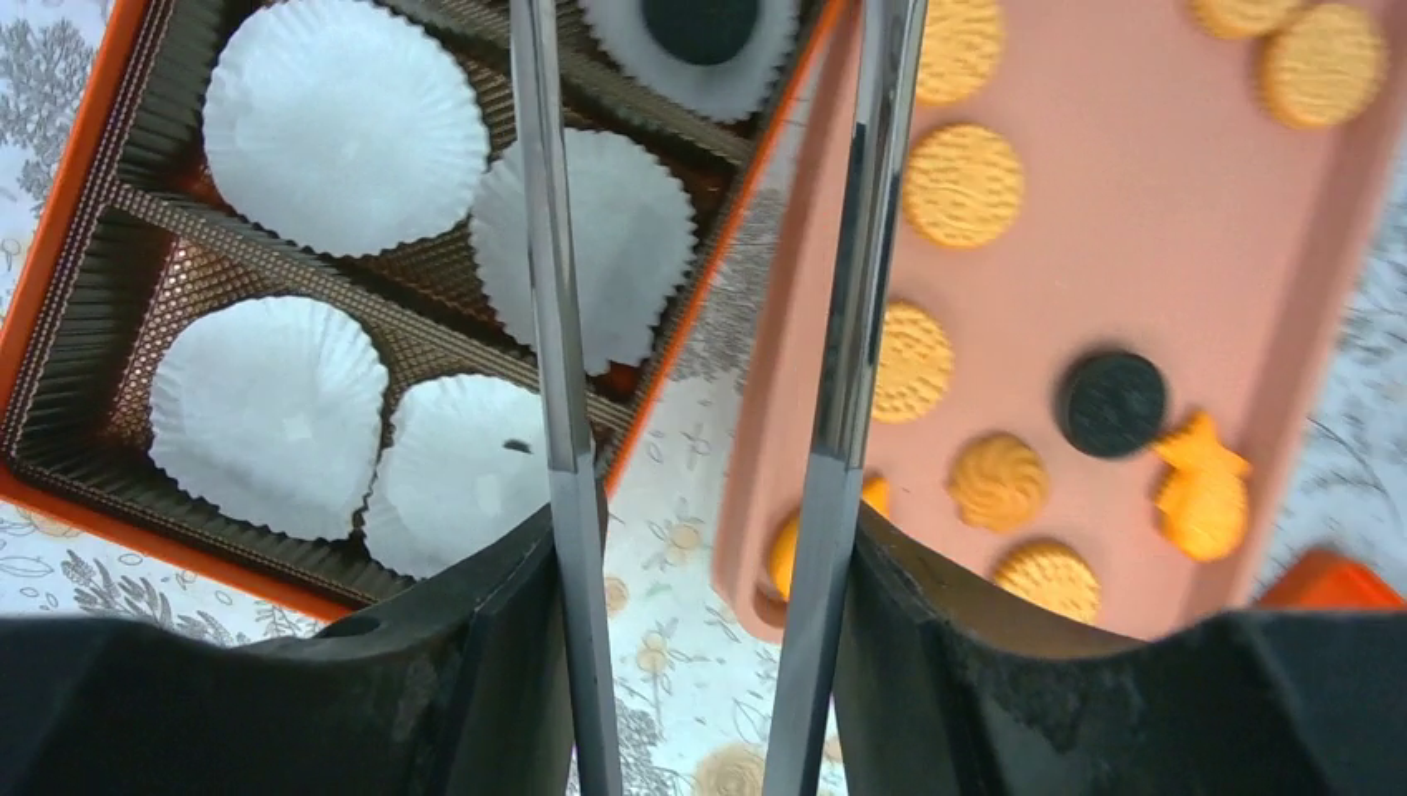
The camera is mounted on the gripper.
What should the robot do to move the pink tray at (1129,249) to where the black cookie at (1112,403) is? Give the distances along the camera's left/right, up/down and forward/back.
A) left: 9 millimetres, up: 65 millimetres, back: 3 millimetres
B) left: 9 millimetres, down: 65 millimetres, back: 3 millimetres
B
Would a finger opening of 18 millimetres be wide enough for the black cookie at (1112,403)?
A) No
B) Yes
A
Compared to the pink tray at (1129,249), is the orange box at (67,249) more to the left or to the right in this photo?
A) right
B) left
B
